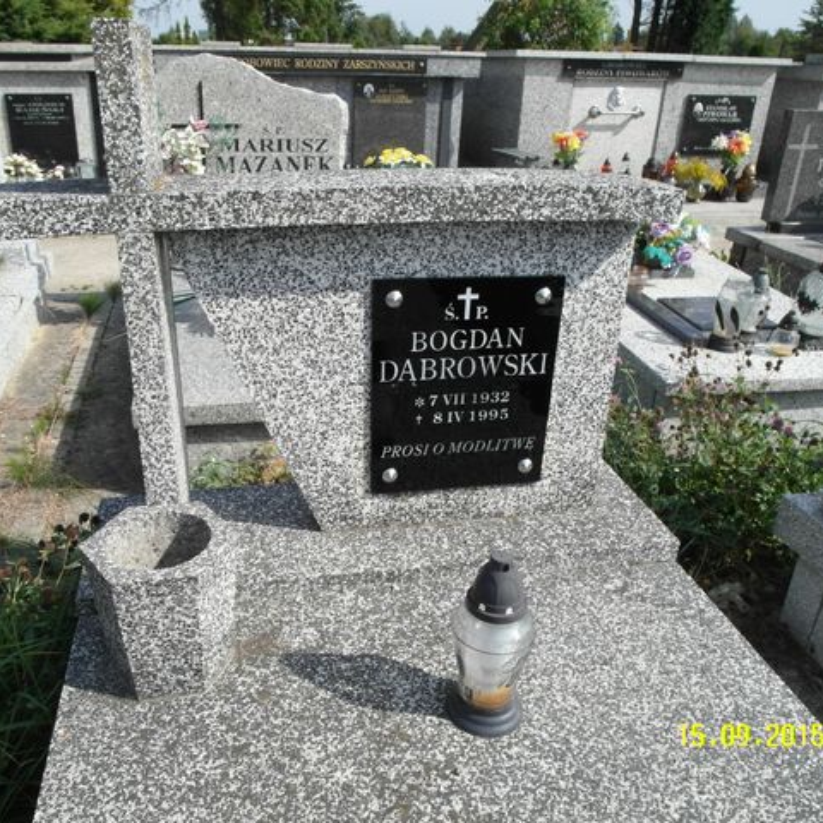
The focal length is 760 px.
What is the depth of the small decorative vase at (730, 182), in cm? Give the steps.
Edge pixels: (729, 164), (728, 199)
True size ≈ 31.2 cm
Size in the image = √((729 - 728)² + (199 - 164)²) = 35 px
Distance = focal length · true size / size in the image = 760 · 31.2 / 35 = 677.5 cm
